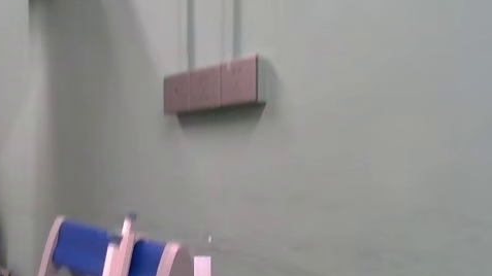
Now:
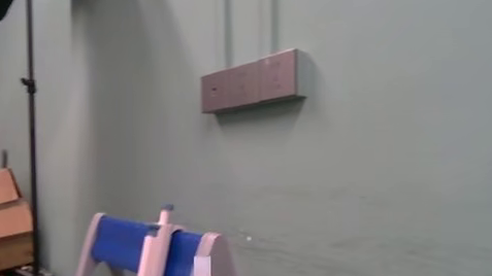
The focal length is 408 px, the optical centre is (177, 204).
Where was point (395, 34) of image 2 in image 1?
[351, 46]
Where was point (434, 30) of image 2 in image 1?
[387, 45]
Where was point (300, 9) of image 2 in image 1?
[262, 16]
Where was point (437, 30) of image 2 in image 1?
[389, 45]
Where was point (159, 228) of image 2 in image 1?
[122, 238]
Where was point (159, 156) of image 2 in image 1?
[121, 154]
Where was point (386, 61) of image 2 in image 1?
[342, 72]
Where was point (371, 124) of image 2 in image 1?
[328, 132]
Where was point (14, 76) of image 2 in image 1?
out of view
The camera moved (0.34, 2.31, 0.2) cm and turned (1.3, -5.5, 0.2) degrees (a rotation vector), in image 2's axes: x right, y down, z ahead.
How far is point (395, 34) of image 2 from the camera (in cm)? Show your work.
Match in image 1: (351, 46)
Lens distortion: small
Corrected for the turn = (351, 46) rotated by (-1.3, 5.5, -0.2) degrees = (397, 49)
Parallax in y = 49 − 34 = 15 px
Pixels from centre = 49 − 204 = -155 px
Depth = (focal length × move down − pixels from centre × move ahead) / parallax = (408 × 2.31 − (-155) × 0.2) / 15 = (942.48 − (-31)) / 15 = 973.48 / 15 = 64.9 cm
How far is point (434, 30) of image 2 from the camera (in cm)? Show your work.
Match in image 1: (387, 45)
Lens distortion: small
Corrected for the turn = (387, 45) rotated by (-1.3, 5.5, -0.2) degrees = (437, 46)
Parallax in y = 46 − 30 = 16 px
Pixels from centre = 46 − 204 = -158 px
Depth = (focal length × move down − pixels from centre × move ahead) / parallax = (408 × 2.31 − (-158) × 0.2) / 16 = (942.48 − (-31.6)) / 16 = 974.08 / 16 = 60.9 cm
